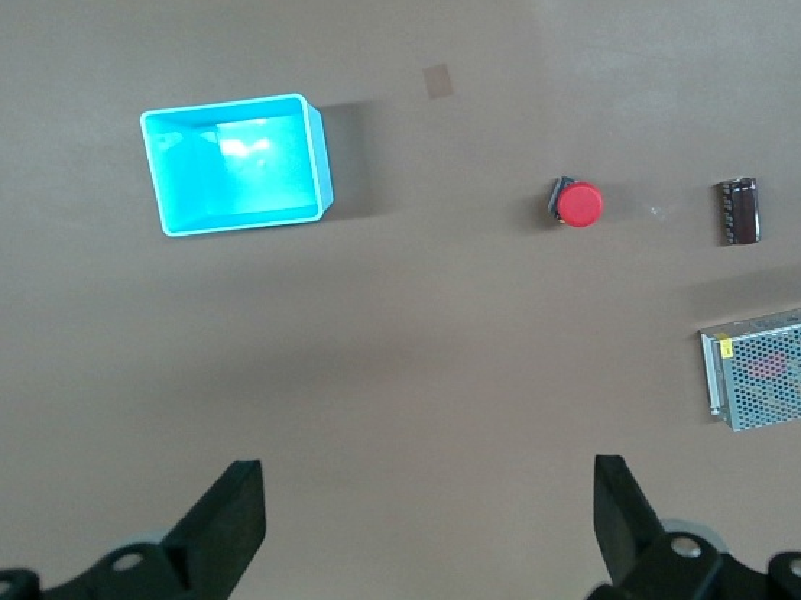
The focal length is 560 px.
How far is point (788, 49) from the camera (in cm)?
52.6
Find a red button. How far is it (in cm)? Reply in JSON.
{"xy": [580, 206], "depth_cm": 48.0}
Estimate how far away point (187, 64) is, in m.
0.54
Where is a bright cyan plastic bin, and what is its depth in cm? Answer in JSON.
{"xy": [236, 165], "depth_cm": 55.1}
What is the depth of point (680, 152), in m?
0.55
